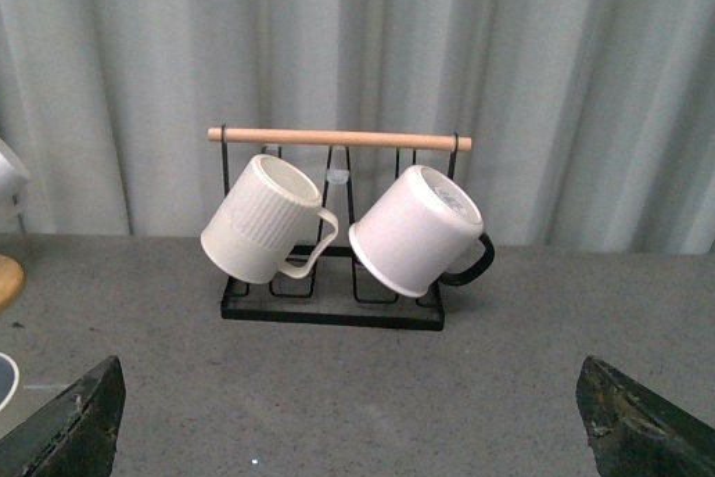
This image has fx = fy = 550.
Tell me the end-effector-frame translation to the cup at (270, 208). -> left 0.030 m, down 0.141 m and forward 0.353 m
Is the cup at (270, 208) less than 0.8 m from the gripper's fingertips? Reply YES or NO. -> YES
